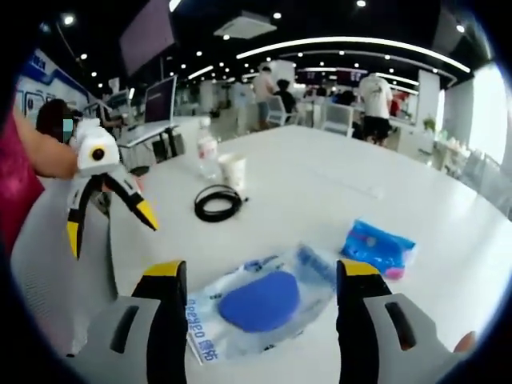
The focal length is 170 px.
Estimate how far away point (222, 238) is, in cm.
29.4
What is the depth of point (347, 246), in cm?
24.2
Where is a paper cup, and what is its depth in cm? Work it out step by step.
Pixel: (232, 163)
Endpoints: (222, 172), (245, 172)
Size in the image = 245 − 222 = 23 px
Real size ≈ 5.7 cm
Distance = focal length × real size / size in the image = 170 × 5.7 / 23 = 42.1 cm
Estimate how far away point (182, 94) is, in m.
4.118
